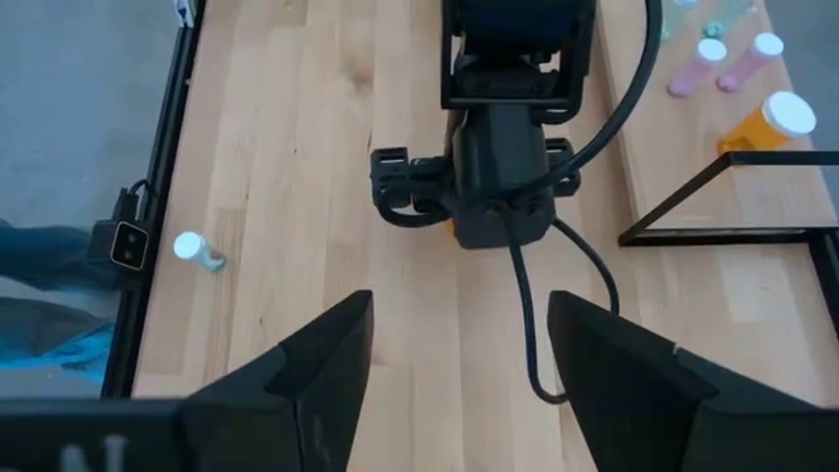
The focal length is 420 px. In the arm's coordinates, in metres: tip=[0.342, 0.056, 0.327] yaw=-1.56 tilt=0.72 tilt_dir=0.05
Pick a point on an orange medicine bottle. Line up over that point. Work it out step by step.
Orange medicine bottle: at (781, 119)
Going straight down, the gripper lands at: (440, 368)
Gap right in the picture ≈ 0.305 m
Gap up in the picture ≈ 0.206 m
Picture right, in the arm's axes = (cos(yaw), sin(yaw)) = (cos(-1.56), sin(-1.56)) = (0.011, -1.000)
Picture up, in the arm's axes = (-sin(yaw), cos(yaw)) = (1.000, 0.011)
Move = gap right * picture right + gap up * picture up = 0.305 * (0.011, -1.000) + 0.206 * (1.000, 0.011) = (0.209, -0.303) m
Target = tip + move = (0.342, 0.056) + (0.209, -0.303) = (0.551, -0.247) m
Length of the move = sqrt(0.209^2 + (-0.303)^2) = 0.368 m
Lined up before the move (within 0.02 m)? 0.368 >= 0.02, so no
